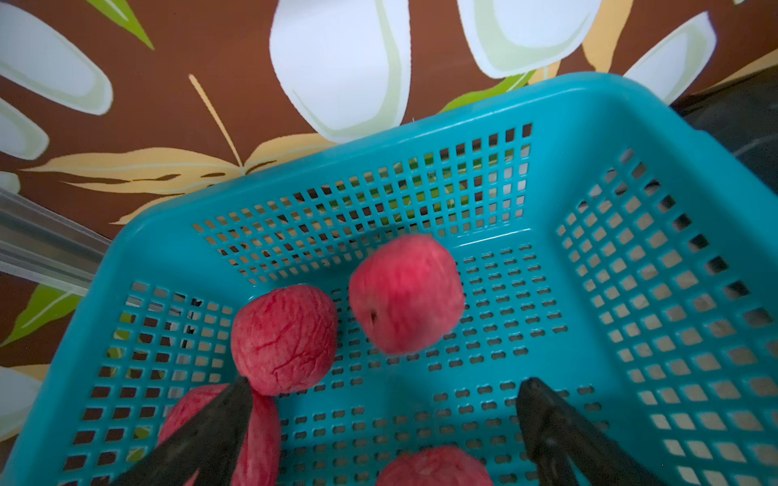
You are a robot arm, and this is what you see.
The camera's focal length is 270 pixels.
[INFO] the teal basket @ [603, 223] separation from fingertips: 16 cm
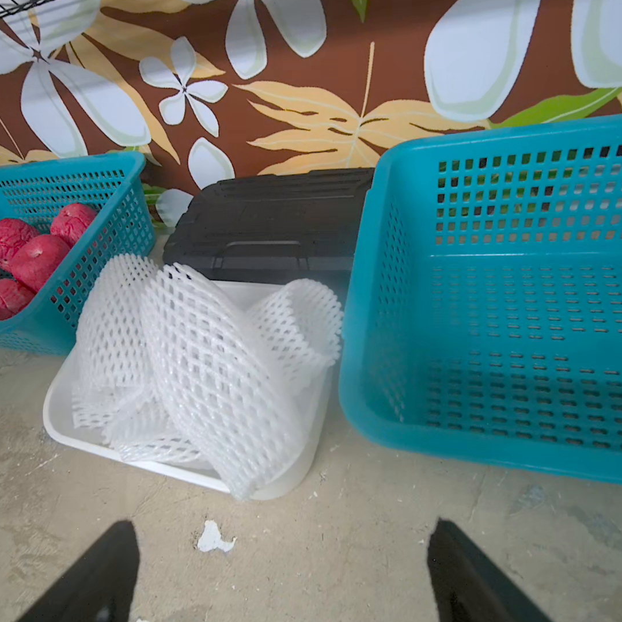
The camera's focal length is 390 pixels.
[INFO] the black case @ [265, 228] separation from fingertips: 32 cm
